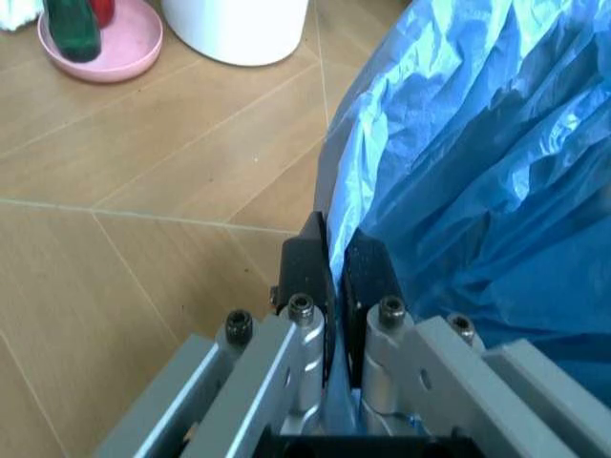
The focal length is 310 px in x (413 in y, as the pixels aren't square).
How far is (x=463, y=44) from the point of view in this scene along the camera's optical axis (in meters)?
0.143

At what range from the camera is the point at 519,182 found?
0.190 metres

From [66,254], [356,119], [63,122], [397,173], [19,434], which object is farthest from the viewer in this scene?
[63,122]

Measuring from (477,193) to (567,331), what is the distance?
3.64 inches

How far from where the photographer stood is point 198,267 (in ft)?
1.587

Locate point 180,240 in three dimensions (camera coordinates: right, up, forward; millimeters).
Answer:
(-198, -12, 497)

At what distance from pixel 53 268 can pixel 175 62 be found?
0.395 metres

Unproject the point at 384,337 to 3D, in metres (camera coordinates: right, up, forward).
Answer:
(0.022, -0.022, 0.086)

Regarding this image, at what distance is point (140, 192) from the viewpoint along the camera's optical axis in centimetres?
51.7

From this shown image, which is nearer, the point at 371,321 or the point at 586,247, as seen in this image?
the point at 371,321

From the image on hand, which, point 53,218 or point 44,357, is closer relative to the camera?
point 44,357

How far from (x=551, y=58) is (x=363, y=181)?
12.8cm

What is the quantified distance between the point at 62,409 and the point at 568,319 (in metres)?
0.508

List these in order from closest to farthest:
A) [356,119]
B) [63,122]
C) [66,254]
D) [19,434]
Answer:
[356,119], [19,434], [66,254], [63,122]

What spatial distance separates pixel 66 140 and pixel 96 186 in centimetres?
9.4

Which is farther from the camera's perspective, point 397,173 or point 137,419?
point 397,173

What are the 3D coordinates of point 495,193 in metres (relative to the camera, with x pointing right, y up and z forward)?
(0.121, 0.018, 0.196)

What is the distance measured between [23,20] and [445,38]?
2.601ft

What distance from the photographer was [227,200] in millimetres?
549

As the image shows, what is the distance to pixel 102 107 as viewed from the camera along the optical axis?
57.1 cm

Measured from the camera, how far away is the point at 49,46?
1.889ft

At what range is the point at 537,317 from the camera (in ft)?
0.700

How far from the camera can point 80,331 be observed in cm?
41.0
